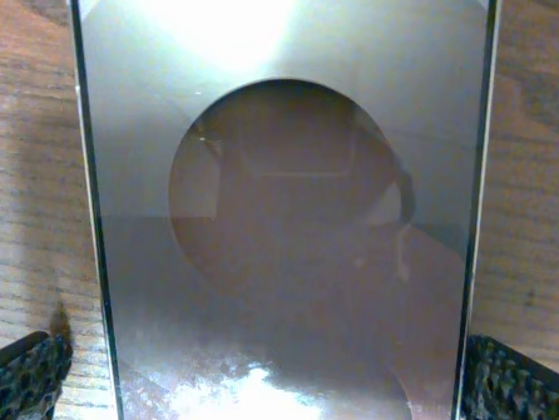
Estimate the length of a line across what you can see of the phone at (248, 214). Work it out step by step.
Actual size ≈ 8.5 cm
Edges: (92, 214), (478, 214)
Size in pixels = 478 - 92 = 386 px
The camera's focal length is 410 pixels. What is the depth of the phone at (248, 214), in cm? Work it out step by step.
Distance from the camera = focal length × actual size / size in pixels = 410 × 8.5 / 386 = 9.0 cm
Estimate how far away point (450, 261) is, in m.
0.091
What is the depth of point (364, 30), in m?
0.080
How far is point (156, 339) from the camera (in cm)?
9.4
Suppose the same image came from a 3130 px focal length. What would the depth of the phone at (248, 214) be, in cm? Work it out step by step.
Distance from the camera = focal length × actual size / size in pixels = 3130 × 8.5 / 386 = 68.9 cm
